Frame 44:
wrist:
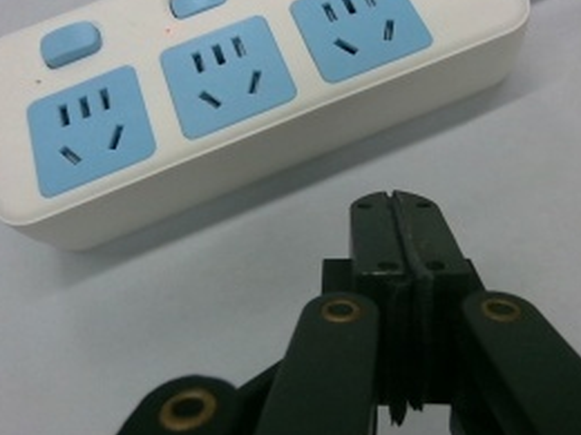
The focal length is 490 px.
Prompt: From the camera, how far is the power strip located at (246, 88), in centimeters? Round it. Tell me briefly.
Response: It's 14cm away.

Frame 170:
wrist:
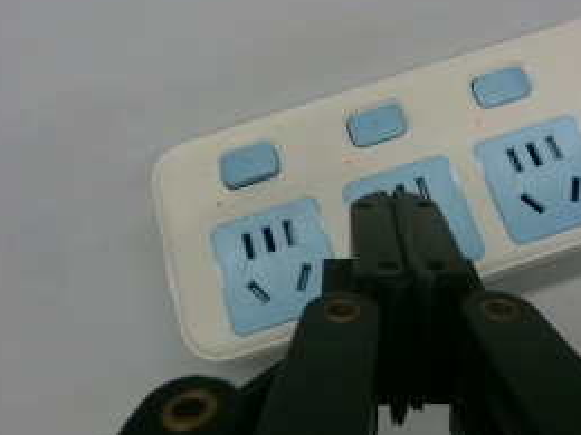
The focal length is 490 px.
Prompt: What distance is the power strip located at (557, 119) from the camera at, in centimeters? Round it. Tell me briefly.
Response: That's 14cm.

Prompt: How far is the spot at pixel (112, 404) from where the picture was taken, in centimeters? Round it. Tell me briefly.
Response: Maybe 17cm.

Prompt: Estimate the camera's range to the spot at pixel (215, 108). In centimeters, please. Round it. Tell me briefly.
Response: That's 20cm.

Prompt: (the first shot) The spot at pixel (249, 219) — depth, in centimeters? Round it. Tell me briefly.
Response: Approximately 16cm.

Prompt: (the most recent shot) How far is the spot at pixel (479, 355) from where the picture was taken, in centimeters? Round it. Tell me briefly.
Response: The camera is 6cm from the spot at pixel (479, 355).

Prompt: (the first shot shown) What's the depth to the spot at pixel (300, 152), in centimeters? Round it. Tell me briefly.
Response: 15cm or so.

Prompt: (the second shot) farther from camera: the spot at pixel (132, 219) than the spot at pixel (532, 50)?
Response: Yep.

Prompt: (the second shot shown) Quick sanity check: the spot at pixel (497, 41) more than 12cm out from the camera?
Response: Yep.

